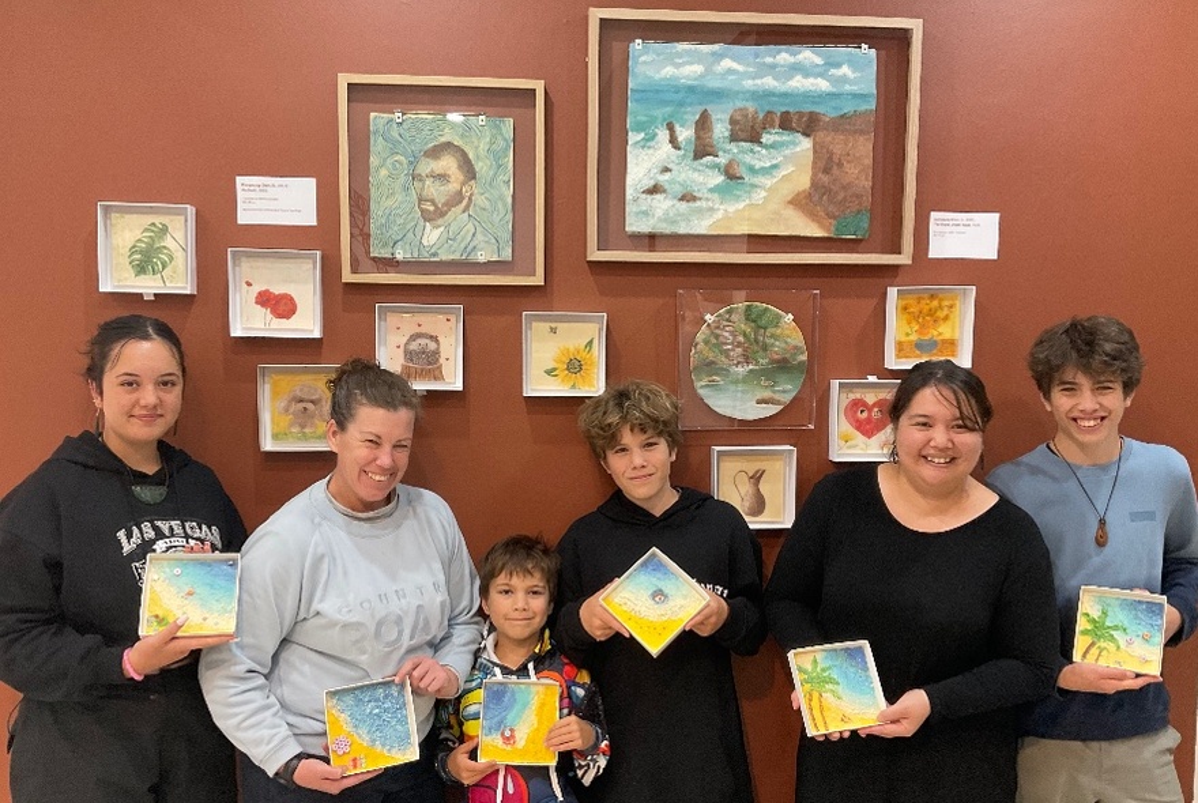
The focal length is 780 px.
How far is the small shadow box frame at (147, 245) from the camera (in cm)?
234.4
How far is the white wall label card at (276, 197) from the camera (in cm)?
239.5
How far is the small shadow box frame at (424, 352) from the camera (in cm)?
243.6
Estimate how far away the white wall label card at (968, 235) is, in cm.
257.8
